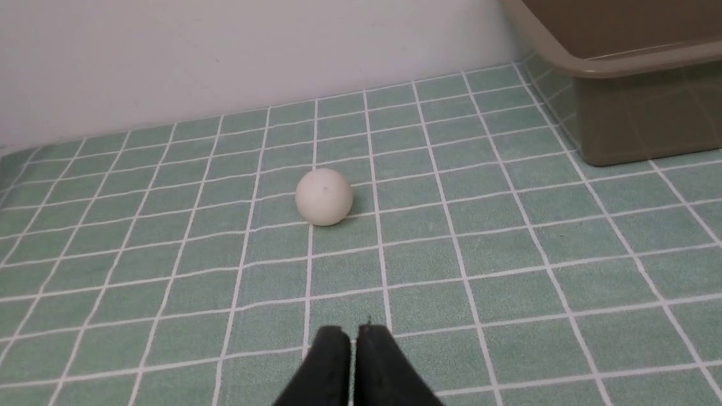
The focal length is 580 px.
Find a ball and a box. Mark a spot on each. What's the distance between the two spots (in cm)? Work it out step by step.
Ball: pixel (324, 196), depth ≈ 38.7 cm
Box: pixel (639, 63), depth ≈ 34.0 cm
Gap across the image ≈ 20.1 cm
Depth gap = 38.7 - 34.0 = 4.7 cm
Distance = sqrt(gap across the image^2 + depth gap^2) = sqrt(20.1^2 + 4.7^2) = 20.6 cm
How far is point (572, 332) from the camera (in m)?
0.303
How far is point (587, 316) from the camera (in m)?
0.310
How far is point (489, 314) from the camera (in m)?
0.321
